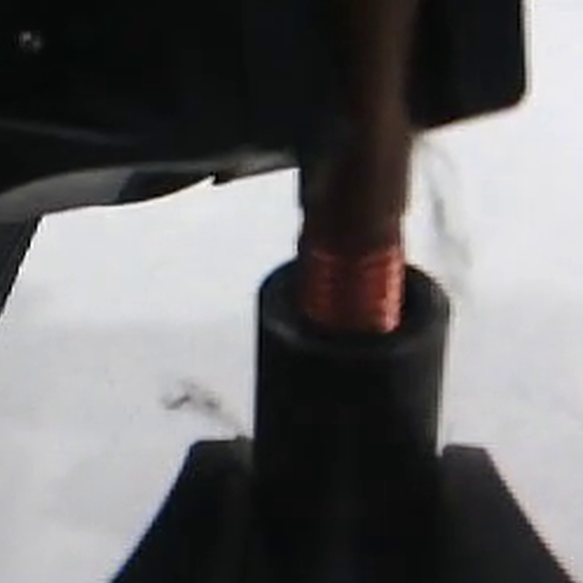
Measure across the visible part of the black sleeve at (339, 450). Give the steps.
True size ≈ 1.7 cm
Endpoints: (253, 446), (436, 455)
Apparent size = √((436 − 253)² + (455 − 446)²) = 183 px
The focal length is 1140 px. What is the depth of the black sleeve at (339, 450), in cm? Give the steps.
Distance = focal length × true size ÷ apparent size = 1140 × 1.7 ÷ 183 = 10.6 cm
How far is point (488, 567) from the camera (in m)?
0.091
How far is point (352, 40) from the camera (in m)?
0.082
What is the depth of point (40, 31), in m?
0.124
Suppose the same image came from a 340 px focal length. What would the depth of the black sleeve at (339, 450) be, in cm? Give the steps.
Distance = focal length × true size ÷ apparent size = 340 × 1.7 ÷ 183 = 3.2 cm
